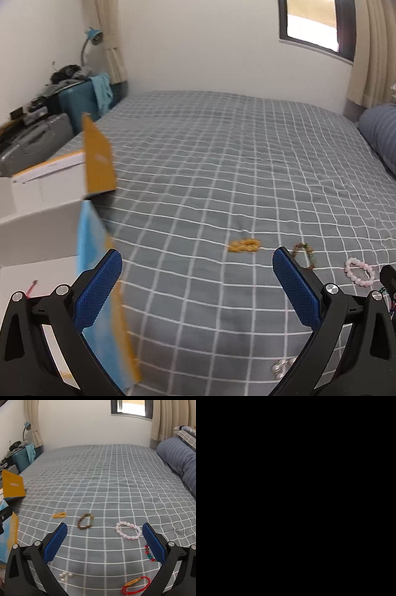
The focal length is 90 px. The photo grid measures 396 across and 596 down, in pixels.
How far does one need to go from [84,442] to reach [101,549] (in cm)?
112.4

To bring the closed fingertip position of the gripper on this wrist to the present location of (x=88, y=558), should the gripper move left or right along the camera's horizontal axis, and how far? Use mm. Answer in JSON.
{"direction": "left", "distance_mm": 40}

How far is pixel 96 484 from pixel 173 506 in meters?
0.39

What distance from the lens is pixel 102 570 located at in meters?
0.18

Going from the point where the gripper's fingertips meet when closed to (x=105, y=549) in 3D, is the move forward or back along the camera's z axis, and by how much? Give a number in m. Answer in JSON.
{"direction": "forward", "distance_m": 0.092}

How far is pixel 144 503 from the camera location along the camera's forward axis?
0.33 meters

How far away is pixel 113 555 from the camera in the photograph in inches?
8.13

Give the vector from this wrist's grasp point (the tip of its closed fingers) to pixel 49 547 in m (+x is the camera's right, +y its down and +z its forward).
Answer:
(-0.057, 0.008, -0.061)

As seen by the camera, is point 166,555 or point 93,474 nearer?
point 166,555

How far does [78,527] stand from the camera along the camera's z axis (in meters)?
0.27

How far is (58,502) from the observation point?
0.37 m

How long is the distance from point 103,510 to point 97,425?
1.01 m

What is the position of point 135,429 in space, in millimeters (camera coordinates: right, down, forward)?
(413, -795, 782)

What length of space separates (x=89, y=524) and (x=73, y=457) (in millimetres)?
741

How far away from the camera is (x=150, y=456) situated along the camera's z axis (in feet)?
2.42

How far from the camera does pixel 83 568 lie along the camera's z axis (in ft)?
0.60

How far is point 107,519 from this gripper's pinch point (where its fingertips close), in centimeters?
16.9

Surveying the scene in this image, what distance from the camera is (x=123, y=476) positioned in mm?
513

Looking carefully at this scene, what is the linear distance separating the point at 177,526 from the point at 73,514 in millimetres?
382

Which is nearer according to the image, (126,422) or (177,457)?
(177,457)

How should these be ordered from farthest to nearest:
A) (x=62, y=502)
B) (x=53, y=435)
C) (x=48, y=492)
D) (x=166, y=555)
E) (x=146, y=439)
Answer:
(x=53, y=435)
(x=146, y=439)
(x=48, y=492)
(x=62, y=502)
(x=166, y=555)

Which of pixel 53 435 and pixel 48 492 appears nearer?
pixel 48 492

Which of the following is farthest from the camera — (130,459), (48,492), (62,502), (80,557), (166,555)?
(130,459)

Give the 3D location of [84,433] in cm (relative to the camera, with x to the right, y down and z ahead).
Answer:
(-17.3, -75.9, 90.6)

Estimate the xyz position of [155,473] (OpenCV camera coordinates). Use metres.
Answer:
(0.388, -0.168, 0.536)

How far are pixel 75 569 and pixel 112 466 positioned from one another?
2.054 feet

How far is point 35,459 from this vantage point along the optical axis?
934 millimetres
